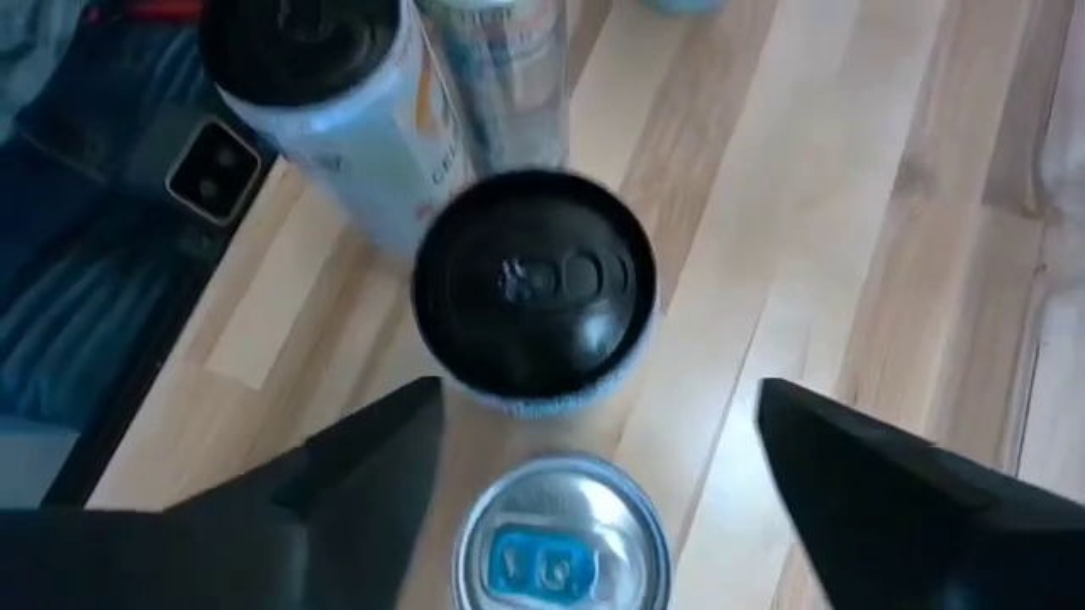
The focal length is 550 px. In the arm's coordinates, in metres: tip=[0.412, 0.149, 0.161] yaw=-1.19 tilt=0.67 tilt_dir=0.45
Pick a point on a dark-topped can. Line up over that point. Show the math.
Dark-topped can: at (534, 290)
Where the gripper would land: (602, 406)
Offset right in the image ≈ -0.014 m
Offset up in the image ≈ 0.024 m
Image right, in the arm's axes = (cos(yaw), sin(yaw)) = (cos(-1.19), sin(-1.19)) = (0.372, -0.928)
Image up, in the arm's axes = (-sin(yaw), cos(yaw)) = (0.928, 0.372)
Move = offset right × image right + offset up × image up = -0.014 × (0.372, -0.928) + 0.024 × (0.928, 0.372) = (0.017, 0.022) m
New position = tip + move = (0.412, 0.149) + (0.017, 0.022) = (0.429, 0.171) m
Length of the move = √(0.017² + 0.022²) = 0.028 m
Lined up already (within 0.02 m)? 0.028 ≥ 0.02, so no
